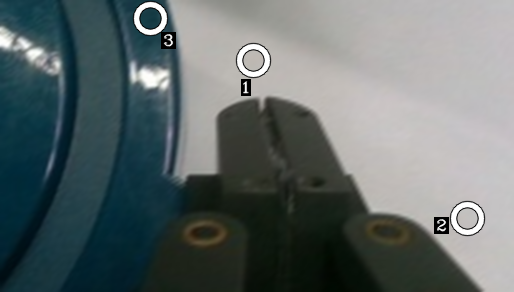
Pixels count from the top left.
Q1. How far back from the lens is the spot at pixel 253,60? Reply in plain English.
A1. Somewhere near 17.8 cm.

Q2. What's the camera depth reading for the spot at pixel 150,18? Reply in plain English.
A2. That's 10.0 cm.

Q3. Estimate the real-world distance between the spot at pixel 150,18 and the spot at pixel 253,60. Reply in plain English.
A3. About 8.0 cm apart.

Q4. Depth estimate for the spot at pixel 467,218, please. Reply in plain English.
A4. Somewhere near 16.7 cm.

